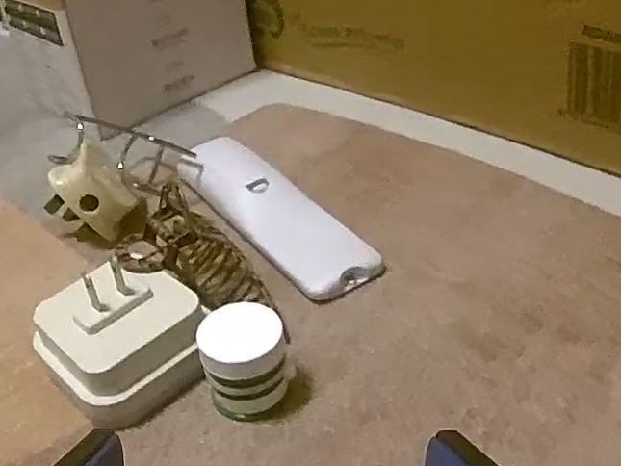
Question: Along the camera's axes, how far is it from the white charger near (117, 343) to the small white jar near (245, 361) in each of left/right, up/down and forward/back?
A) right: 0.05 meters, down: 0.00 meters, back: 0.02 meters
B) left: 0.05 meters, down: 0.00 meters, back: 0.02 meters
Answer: A)

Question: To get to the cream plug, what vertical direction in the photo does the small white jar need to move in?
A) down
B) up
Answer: B)

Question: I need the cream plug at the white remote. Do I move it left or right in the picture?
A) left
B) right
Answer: B)

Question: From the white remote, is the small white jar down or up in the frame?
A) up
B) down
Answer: B)

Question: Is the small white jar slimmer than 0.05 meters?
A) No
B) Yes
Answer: B)

